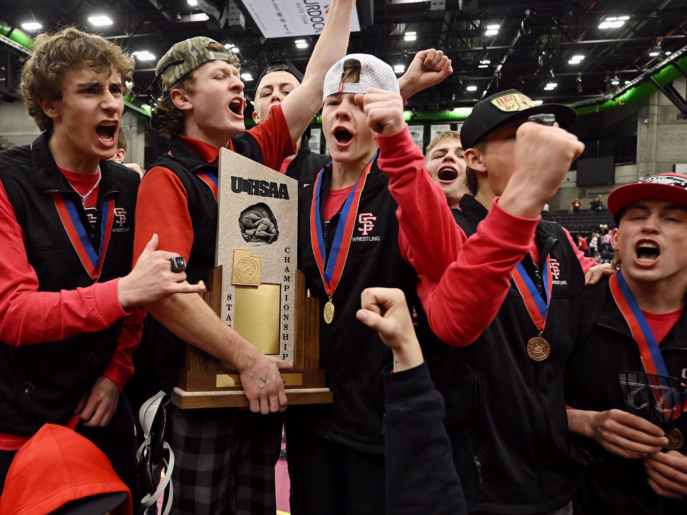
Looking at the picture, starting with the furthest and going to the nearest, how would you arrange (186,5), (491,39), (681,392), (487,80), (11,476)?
(487,80) → (491,39) → (186,5) → (681,392) → (11,476)

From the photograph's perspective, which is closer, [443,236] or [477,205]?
[443,236]

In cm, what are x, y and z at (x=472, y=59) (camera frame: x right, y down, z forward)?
(419, -665, 1956)

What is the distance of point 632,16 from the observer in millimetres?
16501

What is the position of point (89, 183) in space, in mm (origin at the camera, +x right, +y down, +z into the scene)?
(-818, -239, 1641)

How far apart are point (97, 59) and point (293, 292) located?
0.96 metres

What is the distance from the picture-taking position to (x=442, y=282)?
1370 mm

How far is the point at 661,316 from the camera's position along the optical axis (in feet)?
5.56

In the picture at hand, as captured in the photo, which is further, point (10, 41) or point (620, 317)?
point (10, 41)

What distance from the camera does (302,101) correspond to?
2130 mm

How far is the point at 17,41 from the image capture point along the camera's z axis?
571 inches

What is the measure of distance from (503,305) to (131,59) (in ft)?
4.69

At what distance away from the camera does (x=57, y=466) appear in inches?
46.9

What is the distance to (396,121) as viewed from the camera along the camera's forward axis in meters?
1.34

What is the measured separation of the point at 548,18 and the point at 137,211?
1738 cm

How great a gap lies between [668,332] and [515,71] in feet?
69.8

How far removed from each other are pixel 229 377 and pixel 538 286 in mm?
912

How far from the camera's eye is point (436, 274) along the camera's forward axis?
1.49 m

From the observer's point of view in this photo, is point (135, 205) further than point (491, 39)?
No

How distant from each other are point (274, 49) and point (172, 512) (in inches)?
651

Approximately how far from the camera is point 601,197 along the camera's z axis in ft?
83.1

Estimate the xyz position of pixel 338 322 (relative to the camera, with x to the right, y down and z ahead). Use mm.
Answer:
(-25, 200, 1659)

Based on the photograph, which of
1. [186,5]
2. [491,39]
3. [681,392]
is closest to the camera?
[681,392]
